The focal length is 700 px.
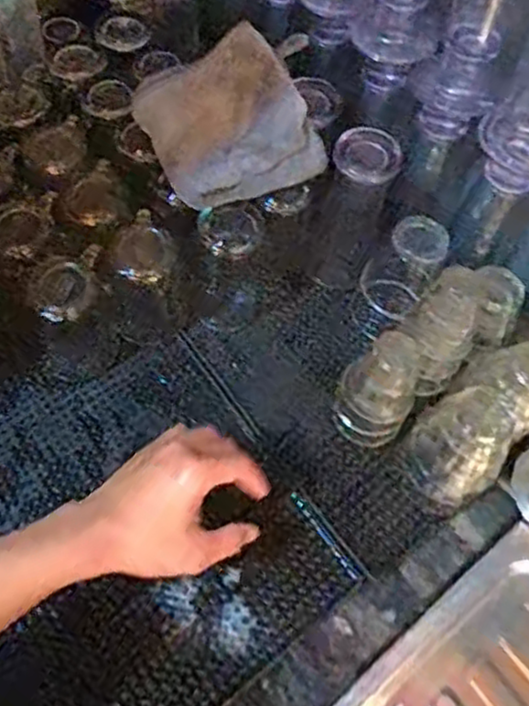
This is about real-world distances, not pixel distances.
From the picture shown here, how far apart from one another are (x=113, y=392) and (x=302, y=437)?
187mm

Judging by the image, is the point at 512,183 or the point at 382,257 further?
the point at 382,257

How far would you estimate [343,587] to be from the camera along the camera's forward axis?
64.2cm

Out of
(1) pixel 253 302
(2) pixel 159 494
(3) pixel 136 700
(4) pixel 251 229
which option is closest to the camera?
(2) pixel 159 494

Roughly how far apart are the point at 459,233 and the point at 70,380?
1.324 feet

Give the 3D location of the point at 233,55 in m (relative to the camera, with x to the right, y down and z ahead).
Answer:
(-0.028, -0.284, 0.627)

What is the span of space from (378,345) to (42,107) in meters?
0.427

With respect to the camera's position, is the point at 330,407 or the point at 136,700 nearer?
the point at 136,700

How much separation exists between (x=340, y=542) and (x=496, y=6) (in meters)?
0.463

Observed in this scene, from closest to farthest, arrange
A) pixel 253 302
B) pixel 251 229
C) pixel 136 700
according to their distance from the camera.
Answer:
pixel 136 700 → pixel 251 229 → pixel 253 302

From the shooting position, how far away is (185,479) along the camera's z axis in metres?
0.515

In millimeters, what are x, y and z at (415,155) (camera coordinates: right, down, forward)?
(145, -191, 656)

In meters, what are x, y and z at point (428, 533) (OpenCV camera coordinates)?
(0.142, 0.151, 0.664)

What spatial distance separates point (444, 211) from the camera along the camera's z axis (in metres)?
0.674

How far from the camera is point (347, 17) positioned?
24.54 inches

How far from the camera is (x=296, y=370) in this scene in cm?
70.6

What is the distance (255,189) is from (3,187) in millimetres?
255

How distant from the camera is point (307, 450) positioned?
26.94 inches

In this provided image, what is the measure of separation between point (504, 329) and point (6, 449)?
1.541 feet

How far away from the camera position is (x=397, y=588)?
2.113 feet

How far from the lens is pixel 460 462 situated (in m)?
0.583

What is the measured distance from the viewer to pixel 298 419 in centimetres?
69.2
